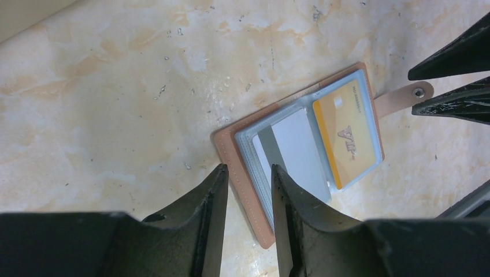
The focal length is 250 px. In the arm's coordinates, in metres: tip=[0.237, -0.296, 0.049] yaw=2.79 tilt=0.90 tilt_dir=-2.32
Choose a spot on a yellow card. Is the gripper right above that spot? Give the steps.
Yellow card: at (341, 115)
Spot straight below the gripper: (228, 162)
Offset right in the picture: about 0.099 m
Offset up in the picture: about 0.035 m
Picture right, in the arm's axes = (cos(yaw), sin(yaw)) = (cos(2.79), sin(2.79)) = (-0.939, 0.344)
Picture up, in the arm's axes = (-sin(yaw), cos(yaw)) = (-0.344, -0.939)
Move = offset right * picture right + offset up * picture up = 0.099 * (-0.939, 0.344) + 0.035 * (-0.344, -0.939) = (-0.105, 0.001) m
Goal = tip + move = (0.237, -0.296) + (-0.105, 0.001) = (0.132, -0.295) m
Distance to move = sqrt((-0.105)^2 + 0.001^2) = 0.105 m
Lined up (within 0.02 m)? 0.105 >= 0.02, so no
